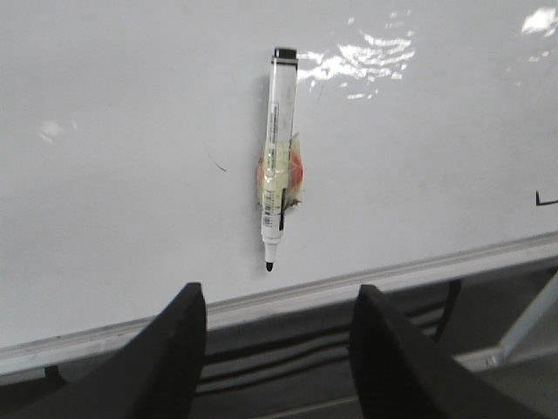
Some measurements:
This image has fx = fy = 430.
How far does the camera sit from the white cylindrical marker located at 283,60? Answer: roughly 23.8 centimeters
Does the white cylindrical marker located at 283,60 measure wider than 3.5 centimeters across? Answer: no
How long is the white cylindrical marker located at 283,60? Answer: roughly 14.4 centimeters
